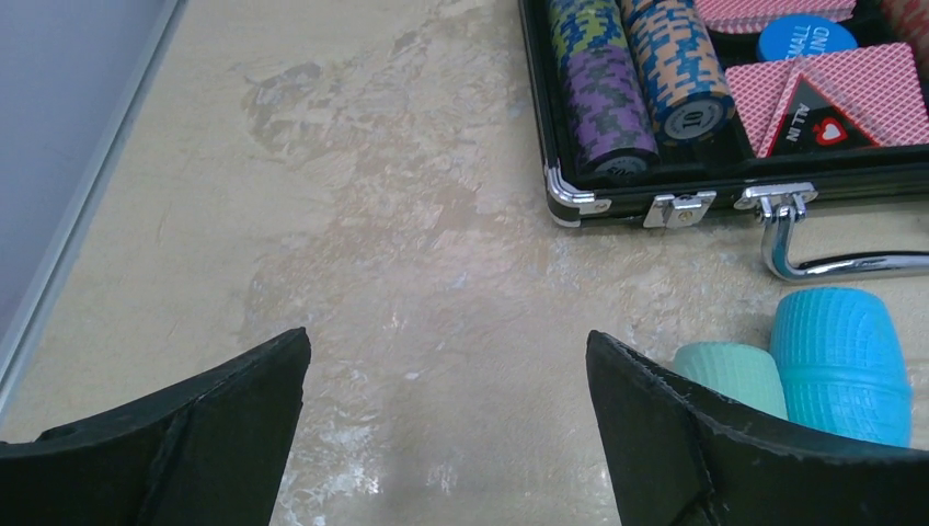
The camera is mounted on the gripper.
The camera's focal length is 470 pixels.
Is the gap between the fingertips and the case at (731, 186) smaller than 30 cm?
[a] Yes
[b] No
[a] Yes
